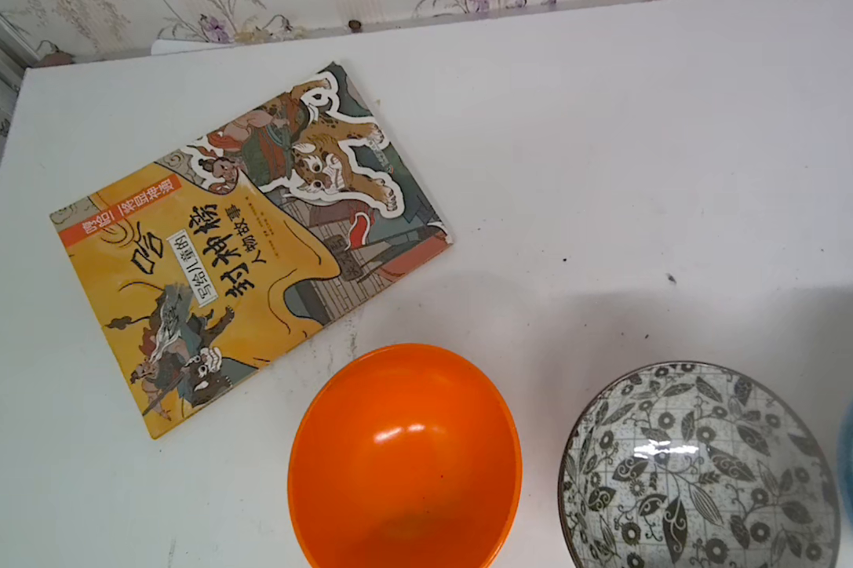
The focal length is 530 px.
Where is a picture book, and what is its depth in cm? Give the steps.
Position in the image: (274, 222)
Opposite edges: (102, 327), (405, 164)
Apparent size = sqrt((405 - 102)^2 + (327 - 164)^2) = 344 px
Physical size ≈ 22.9 cm
Distance from the camera = focal length * physical size / apparent size = 530 * 22.9 / 344 = 35.3 cm
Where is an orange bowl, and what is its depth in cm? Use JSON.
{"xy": [404, 471], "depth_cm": 29.4}
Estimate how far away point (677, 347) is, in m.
0.333
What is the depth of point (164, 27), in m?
0.470
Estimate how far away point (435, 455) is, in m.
0.296
